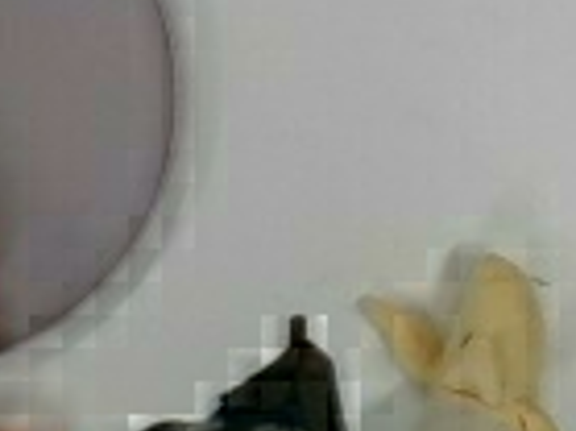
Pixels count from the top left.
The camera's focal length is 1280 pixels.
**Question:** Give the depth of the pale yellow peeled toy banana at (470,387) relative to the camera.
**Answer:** 58.0 centimeters.

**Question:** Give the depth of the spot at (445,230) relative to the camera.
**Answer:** 59.0 centimeters.

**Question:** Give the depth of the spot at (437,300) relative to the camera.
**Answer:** 59.0 centimeters.

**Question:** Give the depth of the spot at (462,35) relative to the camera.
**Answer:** 59.0 centimeters.

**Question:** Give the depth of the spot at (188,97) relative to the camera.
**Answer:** 58.7 centimeters.

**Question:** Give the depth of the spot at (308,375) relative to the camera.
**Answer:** 15.1 centimeters.

